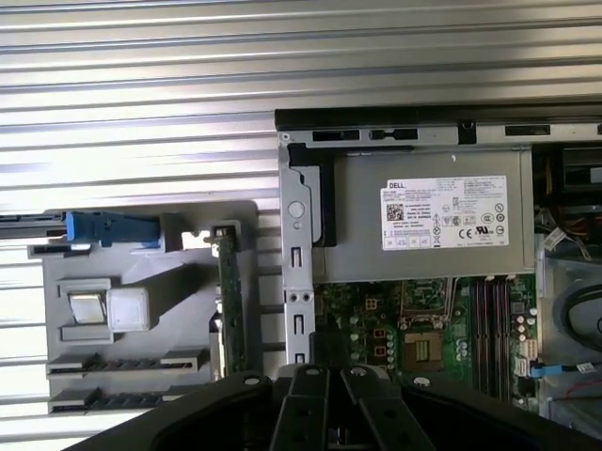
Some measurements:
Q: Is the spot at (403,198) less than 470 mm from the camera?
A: Yes.
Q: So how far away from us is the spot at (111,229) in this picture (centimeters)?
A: 25.4 cm.
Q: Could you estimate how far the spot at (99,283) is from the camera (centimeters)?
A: 36.3 cm.
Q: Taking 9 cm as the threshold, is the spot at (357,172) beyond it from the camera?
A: Yes.
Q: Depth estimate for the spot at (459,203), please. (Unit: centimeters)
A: 22.4 cm.
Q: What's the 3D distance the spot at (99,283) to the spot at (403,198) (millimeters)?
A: 303 mm.
